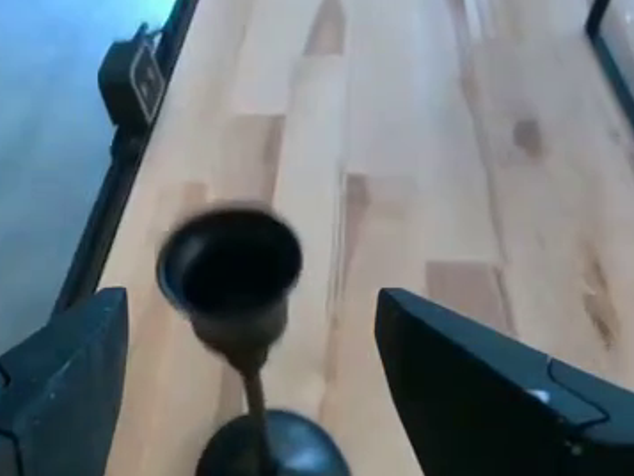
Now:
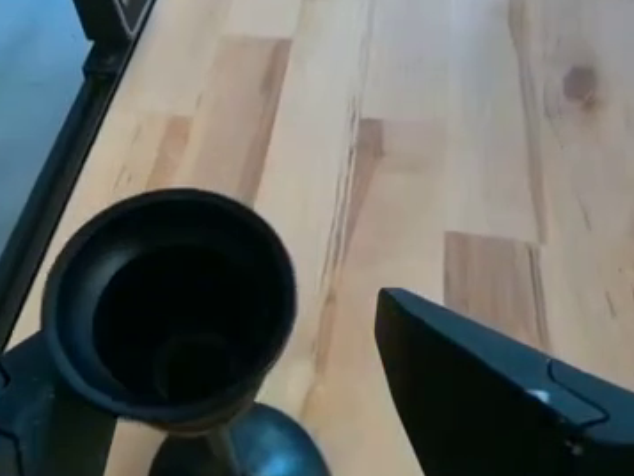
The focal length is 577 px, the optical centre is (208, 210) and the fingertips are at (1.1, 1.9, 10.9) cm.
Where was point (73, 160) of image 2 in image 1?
[107, 228]
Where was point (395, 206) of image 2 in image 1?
[382, 245]
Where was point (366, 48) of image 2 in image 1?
[347, 118]
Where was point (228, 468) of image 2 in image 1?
[264, 448]
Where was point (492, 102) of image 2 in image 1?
[455, 155]
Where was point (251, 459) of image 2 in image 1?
[281, 449]
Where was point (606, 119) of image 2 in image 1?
[550, 163]
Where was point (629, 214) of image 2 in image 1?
[574, 235]
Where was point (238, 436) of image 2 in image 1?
[270, 427]
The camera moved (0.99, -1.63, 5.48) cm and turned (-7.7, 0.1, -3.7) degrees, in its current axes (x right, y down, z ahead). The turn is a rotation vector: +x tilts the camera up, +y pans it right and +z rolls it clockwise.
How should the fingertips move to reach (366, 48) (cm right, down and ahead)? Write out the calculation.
In image 1: (347, 118)
Lens distortion: small
Without the rotation = (347, 118) rotated by (7.7, -0.1, 3.7) degrees = (358, 46)
Shift in x = 358 - 366 = -8 px, too small to triangulate
Estimated depth ≈ 33.1 cm
Right of the camera = (x - centre x) * depth / focal length = (366 - 208) * 33.1 / 577 = 9.1 cm
Down from the camera = (y - centre y) * depth / focal length = (48 - 210) * 33.1 / 577 = -9.3 cm
From the fingertips = (right, down, depth) - fingertips = (9.1, -9.3, 33.1) - (1.1, 1.9, 10.9) = (8.0, -11.2, 22.2) cm
If I closed now, would that point be between the fingertips? no
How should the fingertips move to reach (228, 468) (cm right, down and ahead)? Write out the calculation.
In image 1: (264, 448)
Lens distortion: small
Without the rotation = (264, 448) rotated by (7.7, -0.1, 3.7) degrees = (248, 364)
Shift in y = 364 - 468 = -104 px
Pixels from centre = 364 - 210 = 154 px
Depth = (focal length * move down - pixels from centre * move ahead) / shift = (577 * (-1.63) - 154 * 5.48) / (-104) = (-940.51 - 843.92) / (-104) = -1784.43 / (-104) = 17.2 cm
Right of the camera = (x - centre x) * depth / focal length = (228 - 208) * 17.2 / 577 = 0.6 cm
Down from the camera = (y - centre y) * depth / focal length = (468 - 210) * 17.2 / 577 = 7.7 cm
From the fingertips = (right, down, depth) - fingertips = (0.6, 7.7, 17.2) - (1.1, 1.9, 10.9) = (-0.5, 5.8, 6.3) cm
If I closed now, would that point be between the fingertips? no
